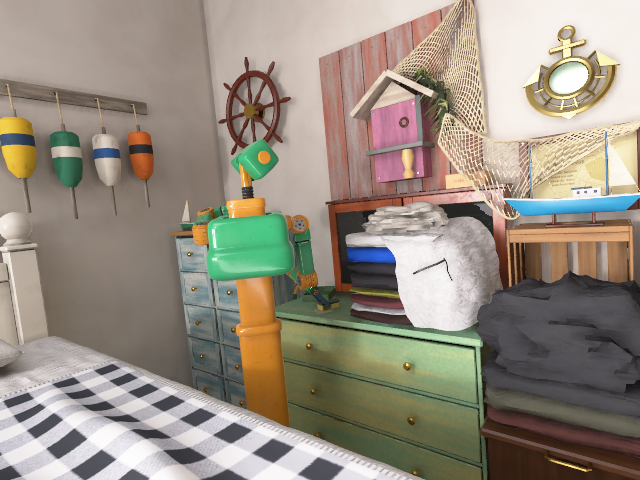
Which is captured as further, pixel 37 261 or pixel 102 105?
pixel 102 105

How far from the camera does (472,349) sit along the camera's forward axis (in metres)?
1.256

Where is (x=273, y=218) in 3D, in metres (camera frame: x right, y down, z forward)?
(-0.150, -0.070, 1.222)

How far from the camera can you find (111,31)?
6.941 ft

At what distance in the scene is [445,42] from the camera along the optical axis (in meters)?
1.599

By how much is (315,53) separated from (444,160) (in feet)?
3.166

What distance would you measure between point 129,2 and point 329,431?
8.430 feet

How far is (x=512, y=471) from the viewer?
1066mm

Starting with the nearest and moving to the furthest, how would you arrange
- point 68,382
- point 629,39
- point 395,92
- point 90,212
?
point 68,382 < point 629,39 < point 395,92 < point 90,212

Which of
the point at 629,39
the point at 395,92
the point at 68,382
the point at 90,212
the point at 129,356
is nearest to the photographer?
the point at 68,382

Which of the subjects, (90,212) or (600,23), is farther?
(90,212)

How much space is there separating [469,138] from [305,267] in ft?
2.761

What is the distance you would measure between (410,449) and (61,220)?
76.31 inches

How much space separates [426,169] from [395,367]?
85.5cm

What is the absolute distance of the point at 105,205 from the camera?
2.073 m

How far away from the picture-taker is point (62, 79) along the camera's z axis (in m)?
1.924

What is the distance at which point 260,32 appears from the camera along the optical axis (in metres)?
2.304

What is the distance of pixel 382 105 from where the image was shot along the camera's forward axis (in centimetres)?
173.7

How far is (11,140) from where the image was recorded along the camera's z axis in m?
1.664

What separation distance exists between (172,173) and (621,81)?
225.6 centimetres

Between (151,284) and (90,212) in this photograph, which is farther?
(151,284)

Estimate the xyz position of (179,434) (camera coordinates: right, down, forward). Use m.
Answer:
(-0.301, 0.416, 0.808)

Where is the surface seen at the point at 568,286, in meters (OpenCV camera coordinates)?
(0.653, 0.122, 0.992)
